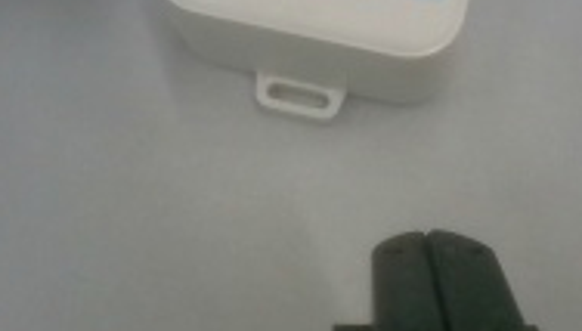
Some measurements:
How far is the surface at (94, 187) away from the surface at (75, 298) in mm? 28
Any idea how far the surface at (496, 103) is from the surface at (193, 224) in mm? 84
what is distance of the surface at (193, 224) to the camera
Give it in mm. 173
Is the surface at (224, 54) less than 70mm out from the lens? no
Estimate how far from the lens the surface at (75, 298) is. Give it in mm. 170
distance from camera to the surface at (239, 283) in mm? 168
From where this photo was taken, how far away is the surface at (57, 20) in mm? 192
